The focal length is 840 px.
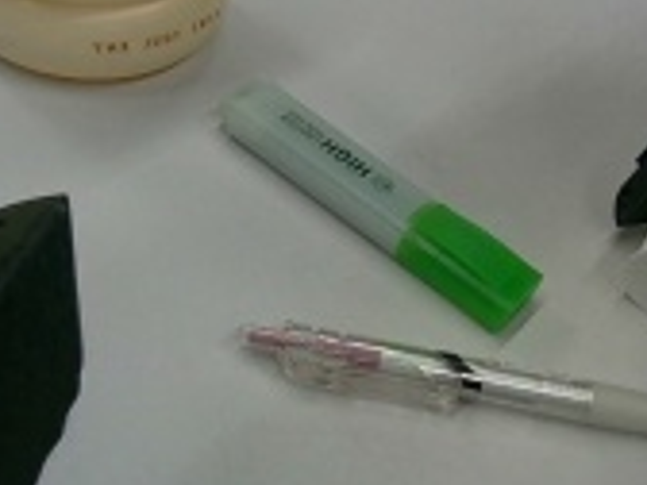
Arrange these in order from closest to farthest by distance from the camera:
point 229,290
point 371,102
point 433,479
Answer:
point 433,479 < point 229,290 < point 371,102

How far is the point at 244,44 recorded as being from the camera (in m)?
0.331

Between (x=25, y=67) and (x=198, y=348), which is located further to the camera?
(x=25, y=67)

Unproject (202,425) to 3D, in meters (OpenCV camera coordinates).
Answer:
(-0.031, 0.046, 0.217)

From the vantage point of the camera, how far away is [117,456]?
8.16 inches

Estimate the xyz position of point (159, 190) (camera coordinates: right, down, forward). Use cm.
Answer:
(-5.3, -1.7, 26.9)

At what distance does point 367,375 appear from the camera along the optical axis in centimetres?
23.2

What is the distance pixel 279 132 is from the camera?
0.908 feet

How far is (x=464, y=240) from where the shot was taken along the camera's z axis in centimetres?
25.7

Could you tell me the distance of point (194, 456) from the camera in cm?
21.1

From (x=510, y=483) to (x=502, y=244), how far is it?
0.237ft

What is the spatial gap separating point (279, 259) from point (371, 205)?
0.110 ft

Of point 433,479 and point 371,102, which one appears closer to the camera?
point 433,479

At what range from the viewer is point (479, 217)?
0.288 metres

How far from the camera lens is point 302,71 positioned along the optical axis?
0.325 metres

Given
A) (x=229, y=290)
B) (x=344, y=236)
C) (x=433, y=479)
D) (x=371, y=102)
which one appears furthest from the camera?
(x=371, y=102)

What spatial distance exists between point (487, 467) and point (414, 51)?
18.6cm

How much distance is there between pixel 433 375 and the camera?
23.2 centimetres

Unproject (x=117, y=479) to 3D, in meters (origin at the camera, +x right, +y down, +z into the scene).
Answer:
(-0.049, 0.056, 0.204)

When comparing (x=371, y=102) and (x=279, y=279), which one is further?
(x=371, y=102)

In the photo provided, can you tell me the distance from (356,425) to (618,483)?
0.234ft

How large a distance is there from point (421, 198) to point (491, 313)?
44mm
